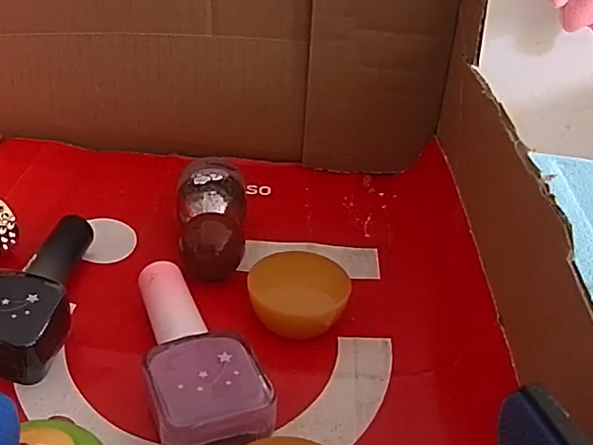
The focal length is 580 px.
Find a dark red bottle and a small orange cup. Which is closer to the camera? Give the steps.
Dark red bottle: at (212, 221), depth: about 22.8 cm
Small orange cup: at (297, 292), depth: about 20.5 cm
Depths: 20.5 < 22.8
Answer: small orange cup
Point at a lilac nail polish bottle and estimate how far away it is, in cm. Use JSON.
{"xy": [202, 373], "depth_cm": 16.6}
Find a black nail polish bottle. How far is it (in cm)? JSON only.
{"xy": [22, 306], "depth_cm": 18.1}
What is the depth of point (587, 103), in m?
1.074
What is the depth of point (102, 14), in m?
0.272
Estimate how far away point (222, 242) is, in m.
0.223
